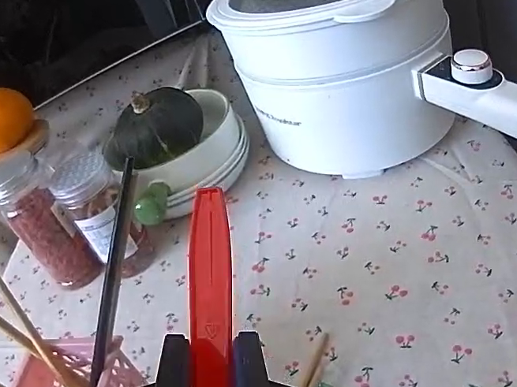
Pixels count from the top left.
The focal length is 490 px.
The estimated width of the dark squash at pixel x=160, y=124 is 10.3 centimetres.
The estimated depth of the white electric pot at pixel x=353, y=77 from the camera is 37.5 centimetres.
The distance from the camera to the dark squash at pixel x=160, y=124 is 48.2 centimetres.
